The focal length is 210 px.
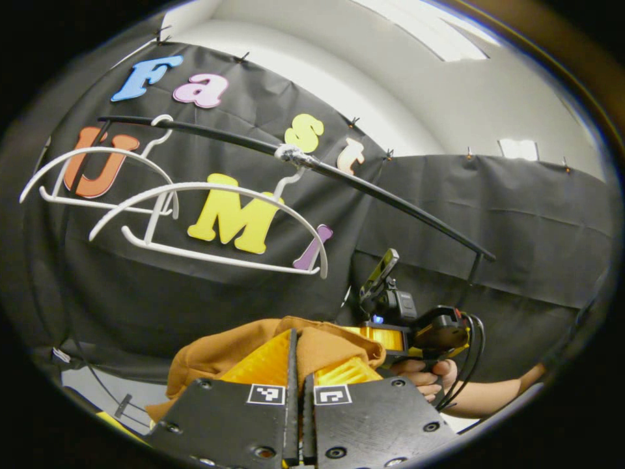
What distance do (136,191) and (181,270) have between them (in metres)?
0.358

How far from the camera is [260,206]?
2.518 ft

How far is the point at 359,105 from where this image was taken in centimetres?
104.9

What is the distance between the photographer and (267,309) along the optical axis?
33.33 inches

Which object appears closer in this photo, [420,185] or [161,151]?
[161,151]

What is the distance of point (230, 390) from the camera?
0.058 metres

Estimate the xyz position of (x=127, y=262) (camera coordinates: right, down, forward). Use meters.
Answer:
(-0.630, 0.106, 0.498)

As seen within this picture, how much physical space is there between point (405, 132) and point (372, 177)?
64.2 cm

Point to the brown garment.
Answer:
(226, 355)

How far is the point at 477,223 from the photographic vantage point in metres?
0.622

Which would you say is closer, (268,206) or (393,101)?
(268,206)

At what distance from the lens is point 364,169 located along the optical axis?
3.378 feet

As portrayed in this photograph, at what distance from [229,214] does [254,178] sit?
185 millimetres

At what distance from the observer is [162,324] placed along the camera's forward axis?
58.4 cm

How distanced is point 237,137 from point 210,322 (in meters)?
0.788

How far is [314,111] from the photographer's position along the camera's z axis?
33.48 inches

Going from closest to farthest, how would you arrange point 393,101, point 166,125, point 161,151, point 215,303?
point 166,125
point 161,151
point 215,303
point 393,101

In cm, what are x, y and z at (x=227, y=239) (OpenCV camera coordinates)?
(-31.0, 1.9, 71.6)
